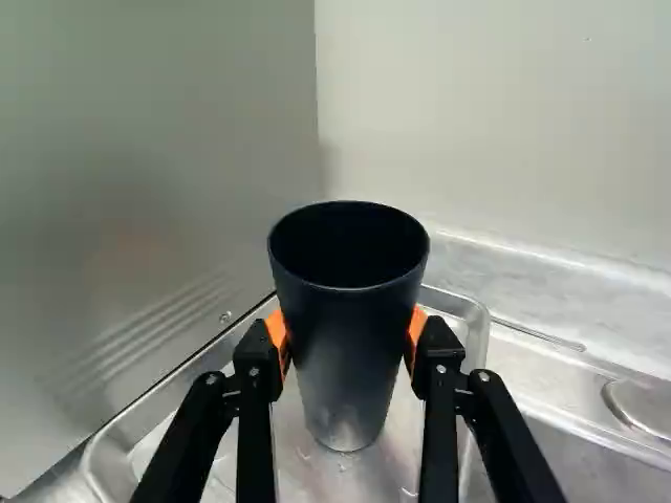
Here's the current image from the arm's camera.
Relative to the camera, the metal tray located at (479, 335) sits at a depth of 10.5 in.
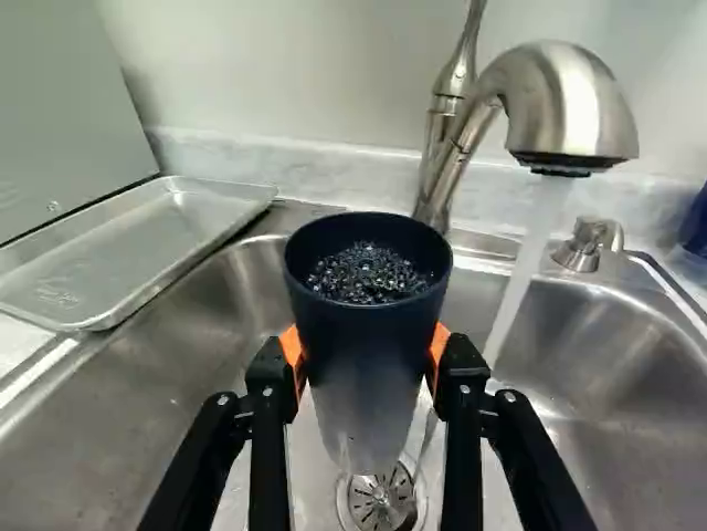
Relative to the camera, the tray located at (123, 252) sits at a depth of 13.7 in.
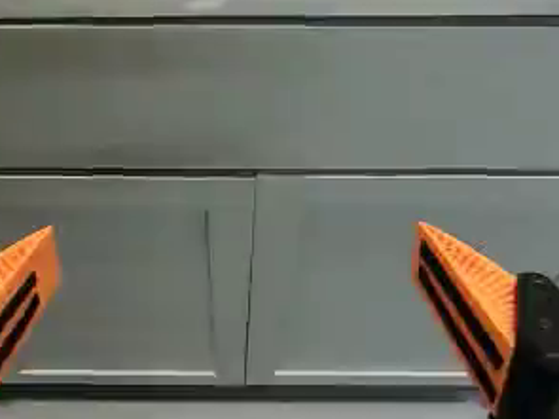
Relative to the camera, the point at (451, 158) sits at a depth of 17.0 in.
